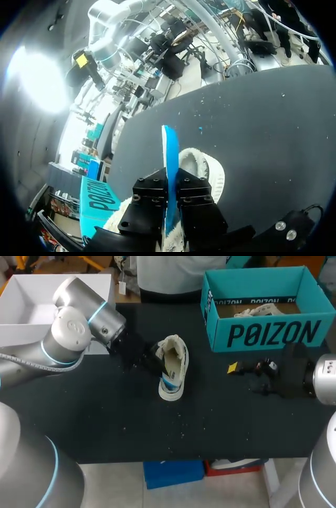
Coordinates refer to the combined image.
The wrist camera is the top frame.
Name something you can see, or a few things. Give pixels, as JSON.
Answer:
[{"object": "blue insole", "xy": [169, 147]}]

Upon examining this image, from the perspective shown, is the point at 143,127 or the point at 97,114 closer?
the point at 143,127

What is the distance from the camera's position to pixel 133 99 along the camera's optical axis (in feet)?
10.035

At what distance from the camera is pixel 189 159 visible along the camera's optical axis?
14.9 cm

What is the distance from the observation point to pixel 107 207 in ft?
0.764

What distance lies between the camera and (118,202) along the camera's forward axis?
0.300m

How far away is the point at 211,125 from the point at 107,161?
49.42 inches

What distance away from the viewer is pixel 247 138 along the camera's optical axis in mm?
137

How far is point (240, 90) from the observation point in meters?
0.174

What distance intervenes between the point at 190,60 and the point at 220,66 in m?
1.512

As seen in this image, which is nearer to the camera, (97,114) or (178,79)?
(178,79)

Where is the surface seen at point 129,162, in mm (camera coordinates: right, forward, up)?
(-167, 383, -122)

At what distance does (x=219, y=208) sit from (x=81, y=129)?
5630mm

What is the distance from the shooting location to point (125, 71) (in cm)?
173.3

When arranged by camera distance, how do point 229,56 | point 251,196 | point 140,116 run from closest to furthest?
1. point 251,196
2. point 140,116
3. point 229,56

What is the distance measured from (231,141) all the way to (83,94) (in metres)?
1.448

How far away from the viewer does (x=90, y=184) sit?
1.147 ft

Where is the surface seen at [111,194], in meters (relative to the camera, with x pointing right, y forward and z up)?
(-0.257, 0.352, -0.269)
